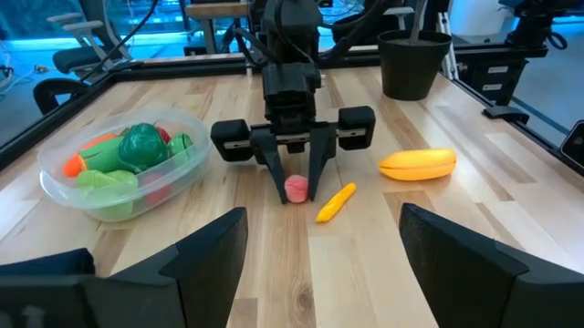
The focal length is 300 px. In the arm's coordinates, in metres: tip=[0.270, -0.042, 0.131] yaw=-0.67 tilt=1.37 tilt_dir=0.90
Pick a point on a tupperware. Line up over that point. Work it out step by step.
Tupperware: at (186, 169)
Going straight down, the gripper lands: below the picture
Gap right in the picture ≈ -0.128 m
Gap up in the picture ≈ 0.184 m
Picture right, in the arm's axes = (cos(yaw), sin(yaw)) = (cos(-0.67), sin(-0.67)) = (0.784, -0.621)
Picture up, in the arm's axes = (-sin(yaw), cos(yaw)) = (0.621, 0.784)
Move = gap right × picture right + gap up × picture up = -0.128 × (0.784, -0.621) + 0.184 × (0.621, 0.784) = (0.014, 0.224) m
New position = tip + move = (0.270, -0.042) + (0.014, 0.224) = (0.284, 0.182) m
Distance to move = √(0.014² + 0.224²) = 0.224 m
Lined up already (within 0.02 m)? 0.224 ≥ 0.02, so no
